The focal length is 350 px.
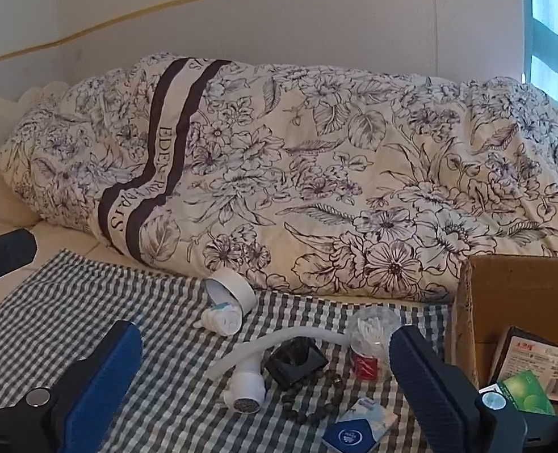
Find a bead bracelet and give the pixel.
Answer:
[313, 409]

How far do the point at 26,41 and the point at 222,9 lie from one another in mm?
1018

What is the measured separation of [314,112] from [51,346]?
710mm

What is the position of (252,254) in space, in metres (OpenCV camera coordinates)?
(-0.042, 0.045, 0.559)

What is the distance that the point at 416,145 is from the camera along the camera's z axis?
63.7 cm

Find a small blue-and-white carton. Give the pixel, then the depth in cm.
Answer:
(359, 430), 32.2 cm

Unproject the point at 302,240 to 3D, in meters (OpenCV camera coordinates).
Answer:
(0.037, 0.022, 0.548)

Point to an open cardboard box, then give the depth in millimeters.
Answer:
(552, 298), 326 millimeters

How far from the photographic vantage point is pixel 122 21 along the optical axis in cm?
124.4

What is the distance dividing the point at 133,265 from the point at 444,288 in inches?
22.64

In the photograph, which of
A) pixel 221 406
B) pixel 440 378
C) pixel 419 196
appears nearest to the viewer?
pixel 440 378

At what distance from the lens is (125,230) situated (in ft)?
2.074

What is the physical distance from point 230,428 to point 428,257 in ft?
1.188

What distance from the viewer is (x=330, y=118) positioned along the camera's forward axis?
2.428 ft

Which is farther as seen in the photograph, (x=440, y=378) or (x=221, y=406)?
(x=221, y=406)

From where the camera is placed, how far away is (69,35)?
134.9 cm

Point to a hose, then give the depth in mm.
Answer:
[246,389], 374 mm

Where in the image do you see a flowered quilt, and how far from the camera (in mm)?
(324, 185), 638 mm

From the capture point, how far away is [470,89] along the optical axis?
2.265 ft

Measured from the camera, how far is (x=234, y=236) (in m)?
0.587

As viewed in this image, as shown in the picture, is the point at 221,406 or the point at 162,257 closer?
the point at 221,406

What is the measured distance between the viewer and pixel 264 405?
1.270ft
